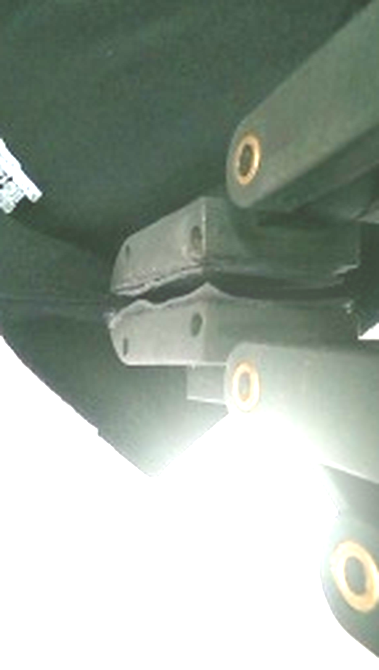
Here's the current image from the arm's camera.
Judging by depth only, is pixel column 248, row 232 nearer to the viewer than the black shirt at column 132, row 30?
yep
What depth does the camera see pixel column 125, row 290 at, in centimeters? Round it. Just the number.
11
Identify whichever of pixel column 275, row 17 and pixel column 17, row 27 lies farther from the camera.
pixel column 17, row 27
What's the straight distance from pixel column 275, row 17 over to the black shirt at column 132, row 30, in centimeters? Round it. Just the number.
4
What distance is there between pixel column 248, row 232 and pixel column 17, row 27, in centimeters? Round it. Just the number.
11
